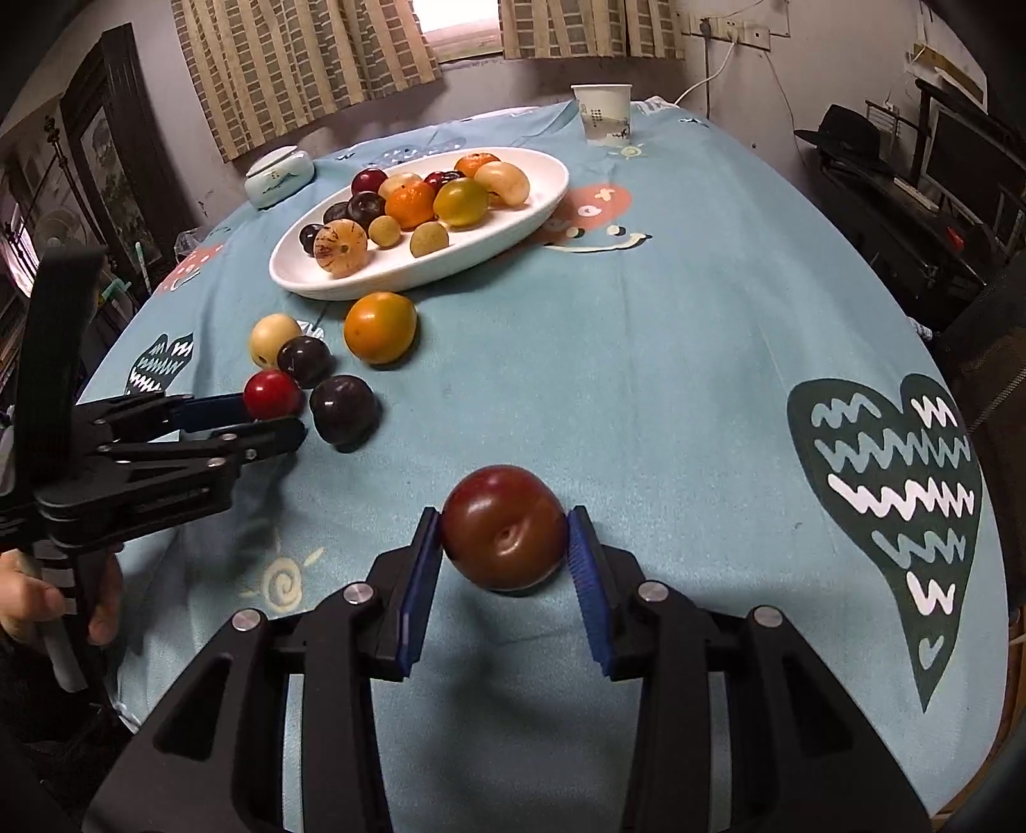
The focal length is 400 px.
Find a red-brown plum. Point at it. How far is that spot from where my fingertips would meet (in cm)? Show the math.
Where the fingertips would meet: pixel (510, 528), depth ~ 12.9 cm
Red-brown plum: pixel (504, 536), depth ~ 11.1 cm
Forward = object depth - fingertip depth = 11.1 - 12.9 = -1.8 cm
Right of the fingertips ~ -0.2 cm
Down from the fingertips ~ -0.3 cm
Straight-line distance = sqrt(forward**2 + right**2 + down**2) = sqrt((-1.8)**2 + (-0.2)**2 + (-0.3)**2) = 1.8 cm
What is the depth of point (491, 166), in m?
0.267
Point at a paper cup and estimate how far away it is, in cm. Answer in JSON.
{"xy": [603, 116], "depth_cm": 34.6}
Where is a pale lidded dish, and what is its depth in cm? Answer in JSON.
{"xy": [281, 177], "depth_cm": 50.3}
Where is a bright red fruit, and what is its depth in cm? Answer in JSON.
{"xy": [271, 395], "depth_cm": 18.2}
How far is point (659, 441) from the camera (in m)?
0.147
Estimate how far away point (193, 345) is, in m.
0.285
